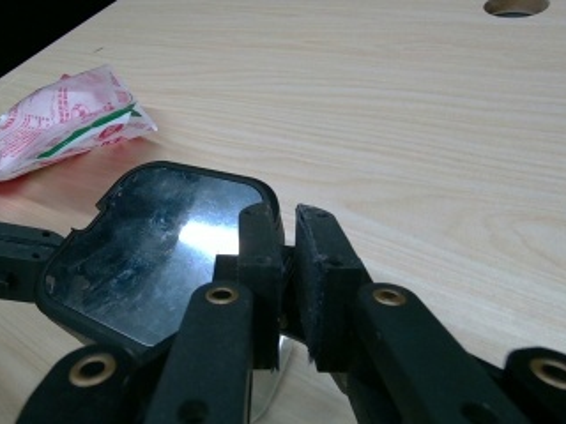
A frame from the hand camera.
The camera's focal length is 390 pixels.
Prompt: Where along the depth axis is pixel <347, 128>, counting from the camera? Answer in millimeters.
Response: approximately 290 mm

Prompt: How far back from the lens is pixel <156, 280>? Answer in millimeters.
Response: approximately 123 mm

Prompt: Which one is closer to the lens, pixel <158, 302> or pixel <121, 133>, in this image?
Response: pixel <158, 302>

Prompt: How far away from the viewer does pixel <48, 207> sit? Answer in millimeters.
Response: approximately 287 mm

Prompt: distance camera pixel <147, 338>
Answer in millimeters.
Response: approximately 91 mm

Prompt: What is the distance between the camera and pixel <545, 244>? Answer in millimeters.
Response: approximately 206 mm

